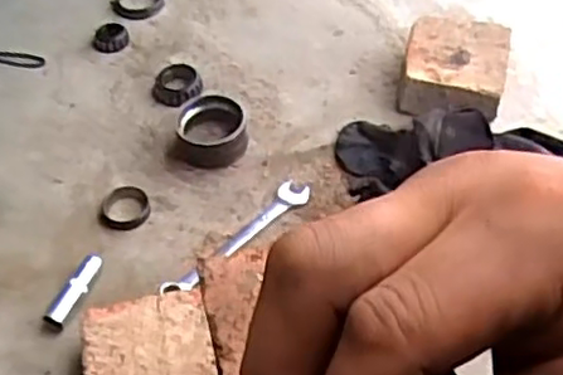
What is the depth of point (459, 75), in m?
0.861
